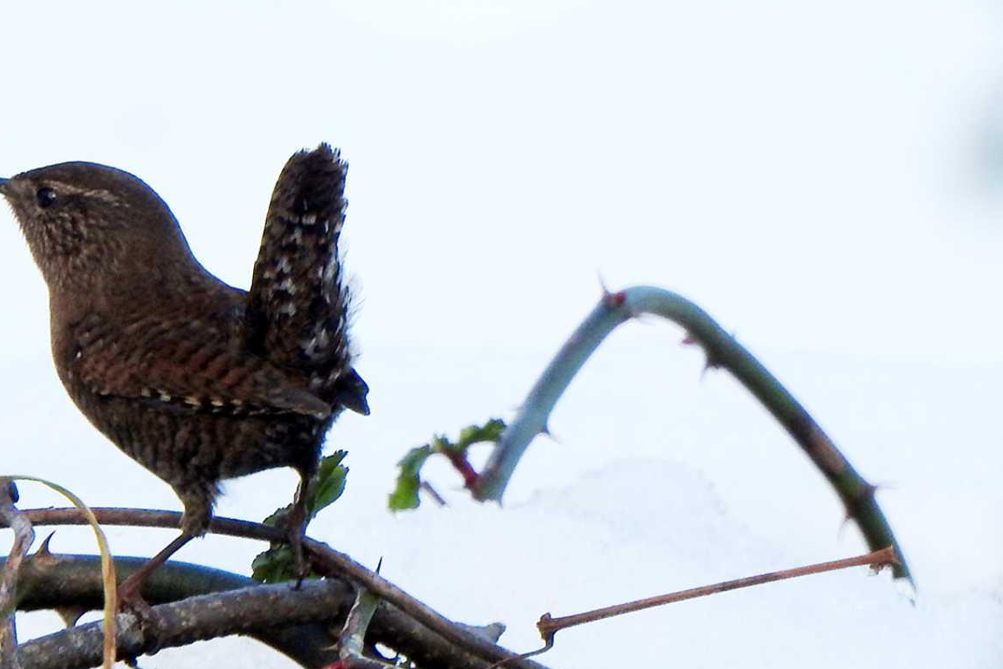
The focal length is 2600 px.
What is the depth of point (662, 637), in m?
0.38
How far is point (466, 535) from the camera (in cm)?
39.3
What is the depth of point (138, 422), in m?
0.40
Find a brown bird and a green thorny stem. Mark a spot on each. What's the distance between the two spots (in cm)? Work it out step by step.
Brown bird: pixel (195, 330), depth ≈ 41.3 cm
Green thorny stem: pixel (713, 360), depth ≈ 42.1 cm
Offset in the image plane ≈ 8.4 cm
Depth offset = 42.1 - 41.3 = 0.8 cm
Straight-line distance = √(offset in the image plane² + depth offset²) = √(8.4² + 0.8²) = 8.4 cm
